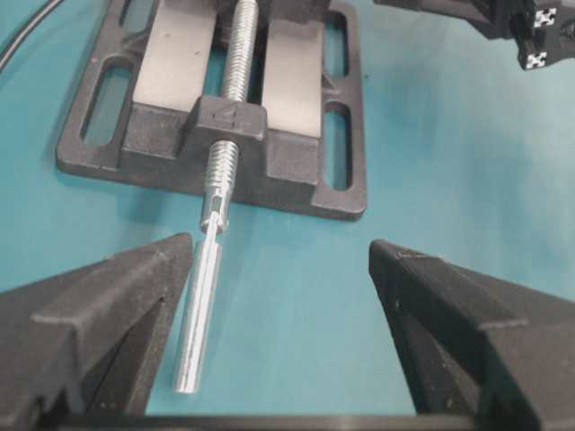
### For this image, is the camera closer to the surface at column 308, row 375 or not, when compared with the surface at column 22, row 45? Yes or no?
yes

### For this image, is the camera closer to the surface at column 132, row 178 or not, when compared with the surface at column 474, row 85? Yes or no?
yes

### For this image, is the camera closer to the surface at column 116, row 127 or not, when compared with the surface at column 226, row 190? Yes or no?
no

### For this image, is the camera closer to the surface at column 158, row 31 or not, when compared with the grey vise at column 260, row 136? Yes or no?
no

